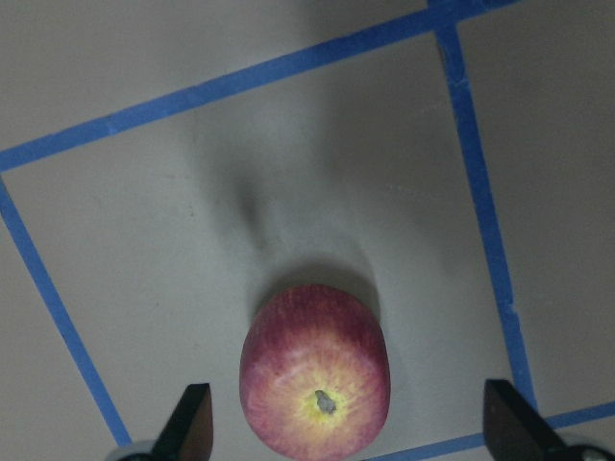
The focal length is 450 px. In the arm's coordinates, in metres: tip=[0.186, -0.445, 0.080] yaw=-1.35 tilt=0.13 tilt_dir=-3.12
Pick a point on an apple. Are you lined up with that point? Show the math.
Apple: pixel (314, 381)
Going straight down, the gripper lands at: (341, 349)
Offset right in the picture ~ -0.011 m
Offset up in the picture ~ -0.013 m
Picture right, in the arm's axes = (cos(yaw), sin(yaw)) = (cos(-1.35), sin(-1.35)) = (0.219, -0.976)
Picture up, in the arm's axes = (-sin(yaw), cos(yaw)) = (0.976, 0.219)
Move = offset right * picture right + offset up * picture up = -0.011 * (0.219, -0.976) + (-0.013) * (0.976, 0.219) = (-0.015, 0.008) m
Target = tip + move = (0.186, -0.445) + (-0.015, 0.008) = (0.171, -0.437) m
Distance to move = sqrt((-0.015)**2 + 0.008**2) = 0.017 m
Lined up (within 0.02 m)? 0.017 < 0.02, so yes
